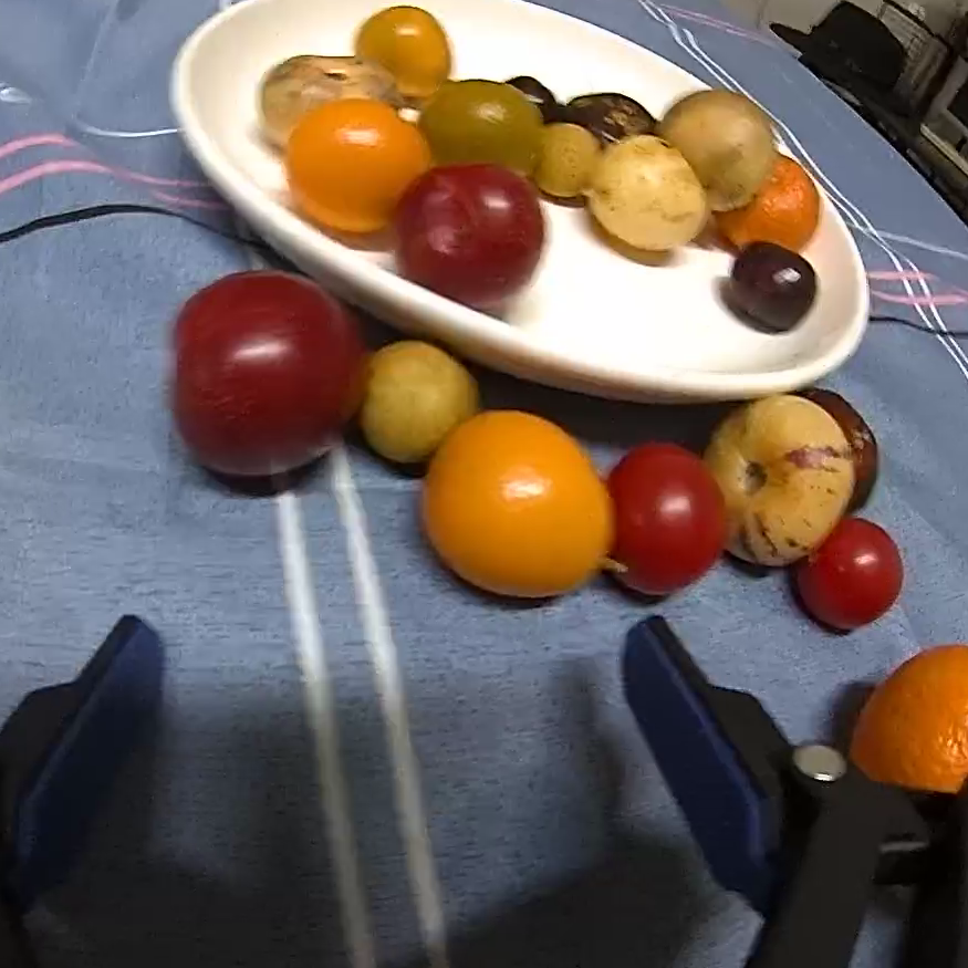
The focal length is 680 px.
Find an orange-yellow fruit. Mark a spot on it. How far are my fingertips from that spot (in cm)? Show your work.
Where the fingertips would meet: at (387, 615), depth ≈ 13.1 cm
Orange-yellow fruit: at (518, 507), depth ≈ 12.0 cm
Ahead = object depth − fingertip depth = 12.0 − 13.1 = -1.1 cm
Right of the fingertips ≈ 2.3 cm
Down from the fingertips ≈ -2.2 cm
Straight-line distance = √(ahead² + right² + down²) = √((-1.1)² + 2.3² + (-2.2)²) = 3.4 cm
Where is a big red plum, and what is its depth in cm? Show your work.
Location: (263, 374)
Edge pixels: (262, 479), (273, 271)
Span in the image = √((273 − 262)² + (479 − 271)²) = 208 px
Actual span ≈ 4.0 cm
Depth = focal length × actual span ÷ span in the image = 680 × 4.0 ÷ 208 = 13.1 cm
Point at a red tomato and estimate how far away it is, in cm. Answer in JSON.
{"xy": [667, 518], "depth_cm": 12.8}
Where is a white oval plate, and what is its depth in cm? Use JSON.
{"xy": [623, 371], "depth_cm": 13.6}
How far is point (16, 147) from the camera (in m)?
0.178
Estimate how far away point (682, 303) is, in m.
0.202
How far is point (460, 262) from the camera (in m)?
0.151
